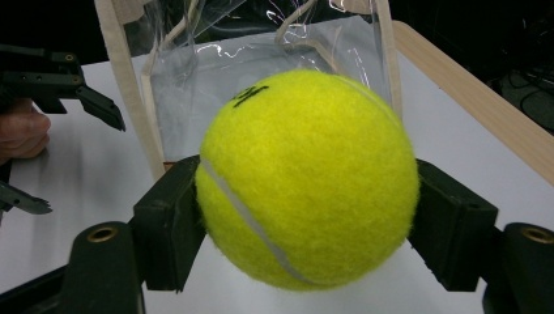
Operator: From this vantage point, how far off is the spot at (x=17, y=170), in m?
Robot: About 0.280 m.
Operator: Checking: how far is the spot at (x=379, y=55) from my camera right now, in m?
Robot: About 0.282 m.
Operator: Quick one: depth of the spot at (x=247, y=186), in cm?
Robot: About 6.8 cm.
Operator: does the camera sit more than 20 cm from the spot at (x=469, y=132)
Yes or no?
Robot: Yes.
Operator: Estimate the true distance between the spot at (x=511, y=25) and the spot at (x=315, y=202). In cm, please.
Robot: About 160.6 cm.
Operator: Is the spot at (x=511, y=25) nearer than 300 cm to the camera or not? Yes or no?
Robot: Yes.
